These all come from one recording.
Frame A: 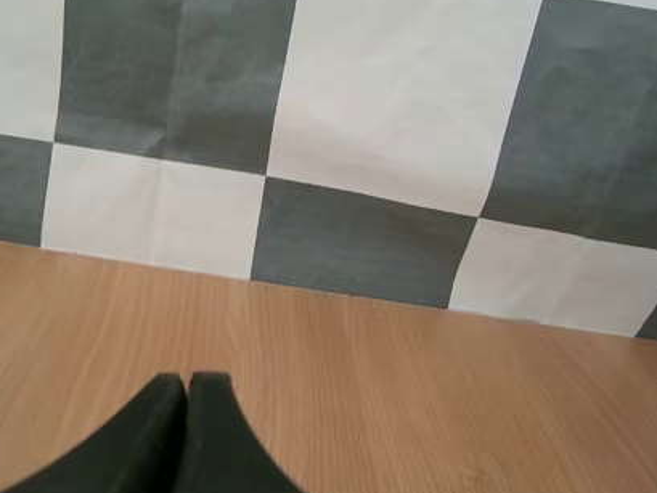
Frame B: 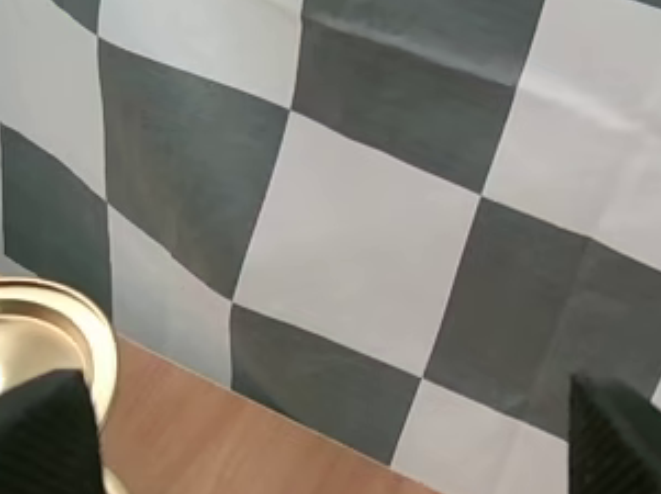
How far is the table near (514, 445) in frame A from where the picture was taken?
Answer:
Approx. 0.376 meters
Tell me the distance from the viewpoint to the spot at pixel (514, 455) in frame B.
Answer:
Approx. 0.633 meters
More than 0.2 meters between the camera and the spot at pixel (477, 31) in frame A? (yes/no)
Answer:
Yes
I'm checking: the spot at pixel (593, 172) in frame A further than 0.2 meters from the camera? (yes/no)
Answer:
Yes
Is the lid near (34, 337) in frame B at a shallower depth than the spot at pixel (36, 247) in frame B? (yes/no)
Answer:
Yes
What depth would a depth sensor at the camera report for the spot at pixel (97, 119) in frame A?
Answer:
Approx. 0.429 meters
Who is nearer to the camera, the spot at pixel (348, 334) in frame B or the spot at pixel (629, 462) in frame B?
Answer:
The spot at pixel (629, 462) in frame B
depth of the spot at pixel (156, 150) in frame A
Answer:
Approx. 0.441 meters
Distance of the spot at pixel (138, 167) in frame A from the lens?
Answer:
Approx. 0.443 meters
